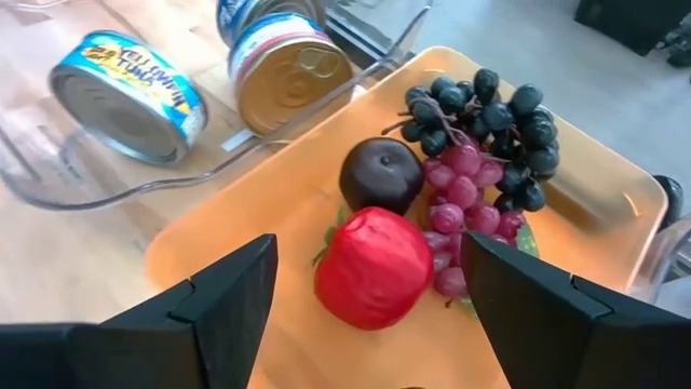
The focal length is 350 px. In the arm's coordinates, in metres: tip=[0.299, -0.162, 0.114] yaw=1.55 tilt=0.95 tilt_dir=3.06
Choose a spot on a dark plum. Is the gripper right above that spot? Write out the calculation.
Dark plum: at (380, 175)
Spot straight below the gripper: (351, 320)
Error right in the image ≈ 0.017 m
Error up in the image ≈ 0.083 m
Image right, in the arm's axes = (cos(yaw), sin(yaw)) = (cos(1.55), sin(1.55)) = (0.021, 1.000)
Image up, in the arm's axes = (-sin(yaw), cos(yaw)) = (-1.000, 0.021)
Move = error right · image right + error up · image up = 0.017 · (0.021, 1.000) + 0.083 · (-1.000, 0.021) = (-0.083, 0.019) m
New position = tip + move = (0.299, -0.162) + (-0.083, 0.019) = (0.216, -0.143) m
Distance to move = √((-0.083)² + 0.019²) = 0.085 m
Lined up (within 0.02 m)? 0.085 ≥ 0.02, so no
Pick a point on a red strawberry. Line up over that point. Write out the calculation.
Red strawberry: at (373, 268)
Spot straight below the gripper: (351, 320)
Error right in the image ≈ 0.009 m
Error up in the image ≈ 0.021 m
Image right, in the arm's axes = (cos(yaw), sin(yaw)) = (cos(1.55), sin(1.55)) = (0.021, 1.000)
Image up, in the arm's axes = (-sin(yaw), cos(yaw)) = (-1.000, 0.021)
Move = error right · image right + error up · image up = 0.009 · (0.021, 1.000) + 0.021 · (-1.000, 0.021) = (-0.021, 0.009) m
New position = tip + move = (0.299, -0.162) + (-0.021, 0.009) = (0.278, -0.153) m
Distance to move = √((-0.021)² + 0.009²) = 0.023 m
Already lined up (within 0.02 m)? 0.023 ≥ 0.02, so no
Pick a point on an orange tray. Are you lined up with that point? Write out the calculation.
Orange tray: at (615, 178)
Spot straight below the gripper: (351, 320)
Error right in the image ≈ 0.183 m
Error up in the image ≈ 0.095 m
Image right, in the arm's axes = (cos(yaw), sin(yaw)) = (cos(1.55), sin(1.55)) = (0.021, 1.000)
Image up, in the arm's axes = (-sin(yaw), cos(yaw)) = (-1.000, 0.021)
Move = error right · image right + error up · image up = 0.183 · (0.021, 1.000) + 0.095 · (-1.000, 0.021) = (-0.091, 0.185) m
New position = tip + move = (0.299, -0.162) + (-0.091, 0.185) = (0.208, 0.023) m
Distance to move = √((-0.091)² + 0.185²) = 0.206 m
Lined up (within 0.02 m)? 0.206 ≥ 0.02, so no
